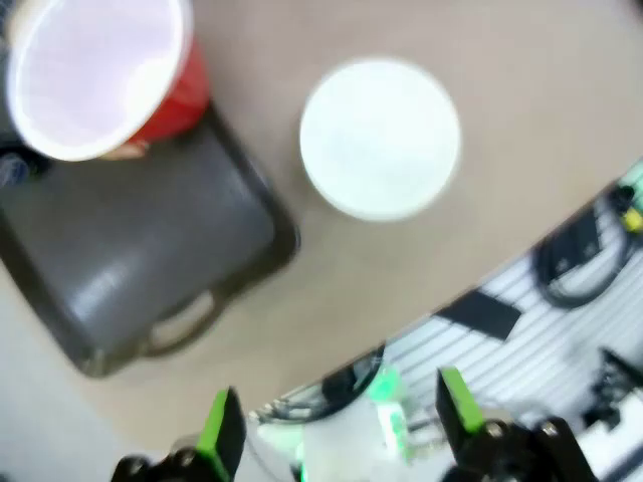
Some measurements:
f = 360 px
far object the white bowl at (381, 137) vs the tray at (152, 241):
the tray
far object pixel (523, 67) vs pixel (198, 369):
pixel (198, 369)
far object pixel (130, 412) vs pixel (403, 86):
pixel (130, 412)
